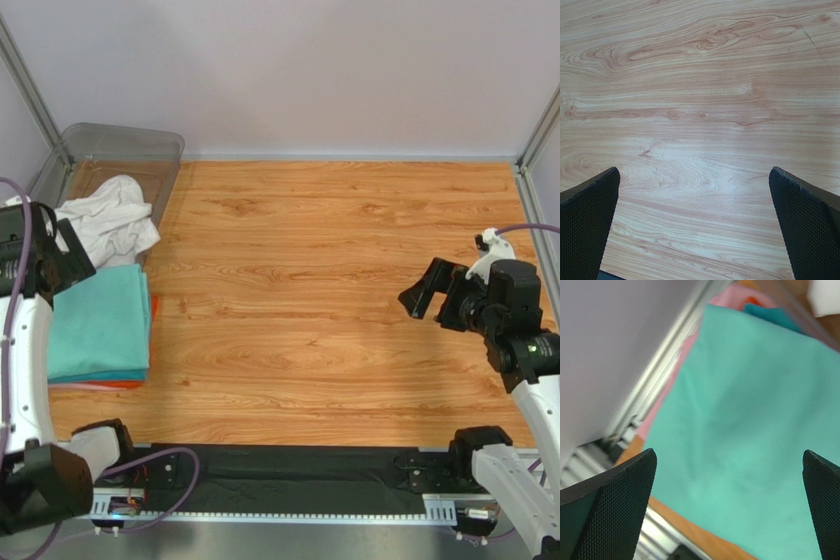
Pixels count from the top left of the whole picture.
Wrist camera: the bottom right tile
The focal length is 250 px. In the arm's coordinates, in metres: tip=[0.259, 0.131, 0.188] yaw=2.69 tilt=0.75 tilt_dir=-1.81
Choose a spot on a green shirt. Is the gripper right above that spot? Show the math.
Green shirt: pixel (781, 414)
Spot straight below the gripper: (747, 430)
Gap right in the image ≈ 0.031 m
Gap up in the image ≈ 0.015 m
Image right, in the arm's axes = (cos(yaw), sin(yaw)) = (cos(2.69), sin(2.69)) = (-0.900, 0.436)
Image up, in the arm's axes = (-sin(yaw), cos(yaw)) = (-0.436, -0.900)
Move = gap right × image right + gap up × image up = 0.031 × (-0.900, 0.436) + 0.015 × (-0.436, -0.900) = (-0.034, 0.000) m
New position = tip + move = (0.259, 0.131) + (-0.034, 0.000) = (0.225, 0.131) m
Length of the move = √((-0.034)² + 0.000²) = 0.034 m
Lined up (within 0.02 m)? 0.034 ≥ 0.02, so no
